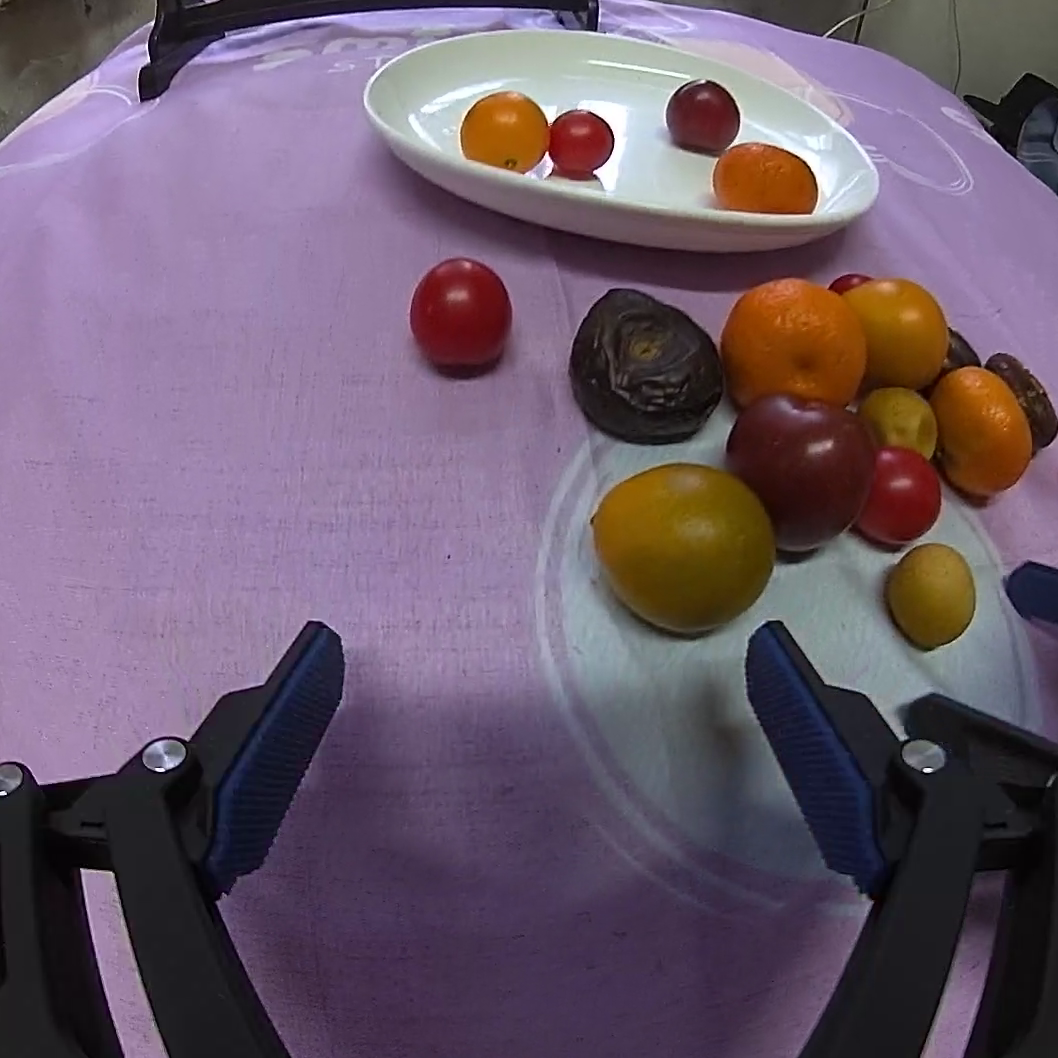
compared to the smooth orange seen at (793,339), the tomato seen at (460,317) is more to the left in this shot.
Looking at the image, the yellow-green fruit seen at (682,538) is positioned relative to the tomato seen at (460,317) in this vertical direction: down.
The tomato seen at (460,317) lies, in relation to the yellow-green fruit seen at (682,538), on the left side of it in the image.
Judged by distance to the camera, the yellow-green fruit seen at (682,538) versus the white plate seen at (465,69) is closer.
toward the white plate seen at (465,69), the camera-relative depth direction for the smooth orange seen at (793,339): farther
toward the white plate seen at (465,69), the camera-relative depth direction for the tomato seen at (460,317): farther
